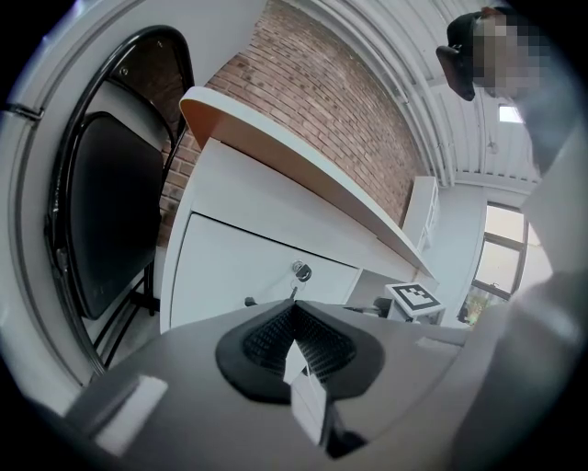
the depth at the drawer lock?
7.7 inches
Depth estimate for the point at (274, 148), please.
4.2 inches
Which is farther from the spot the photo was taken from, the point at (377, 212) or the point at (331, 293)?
the point at (331, 293)
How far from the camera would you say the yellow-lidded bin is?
no yellow-lidded bin in this image
